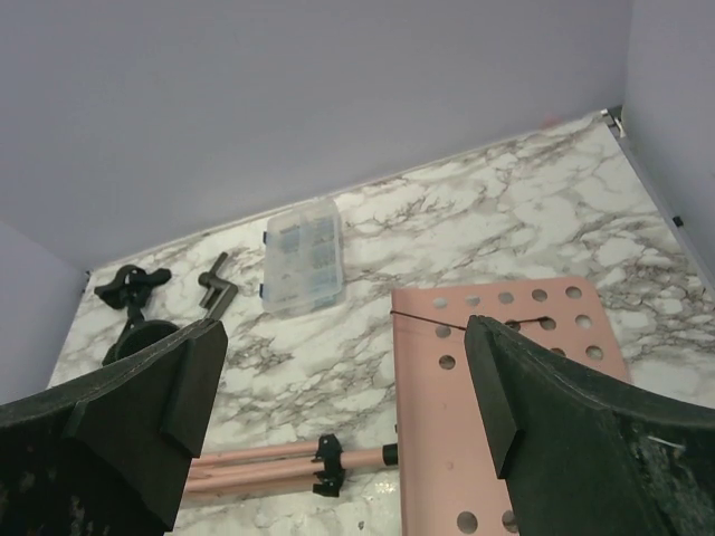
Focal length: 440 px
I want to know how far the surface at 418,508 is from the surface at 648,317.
354 mm
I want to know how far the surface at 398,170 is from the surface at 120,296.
600 mm
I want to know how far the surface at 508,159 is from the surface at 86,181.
785 mm
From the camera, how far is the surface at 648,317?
525 mm
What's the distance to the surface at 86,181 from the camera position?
833 mm
